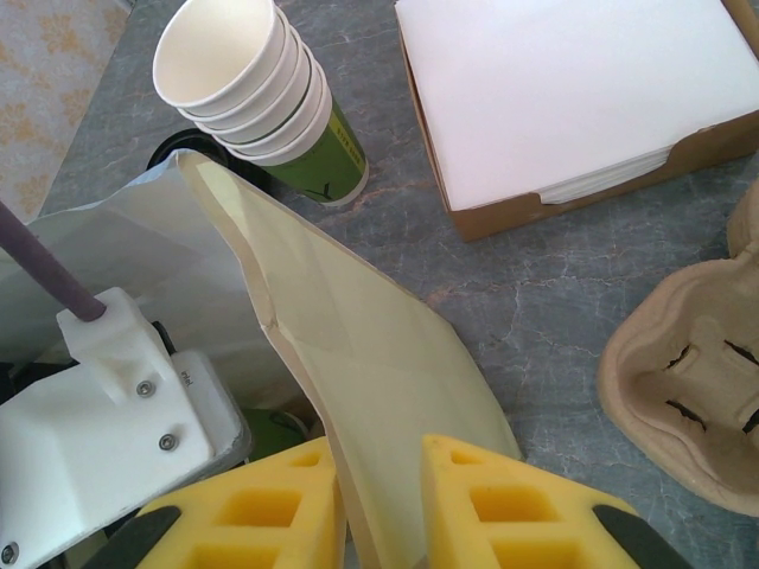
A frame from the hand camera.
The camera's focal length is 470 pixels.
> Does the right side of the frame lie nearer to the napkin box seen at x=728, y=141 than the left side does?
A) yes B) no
A
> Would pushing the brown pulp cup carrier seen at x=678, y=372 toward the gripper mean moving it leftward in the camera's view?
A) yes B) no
A
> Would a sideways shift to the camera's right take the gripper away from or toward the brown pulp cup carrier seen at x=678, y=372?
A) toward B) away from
A
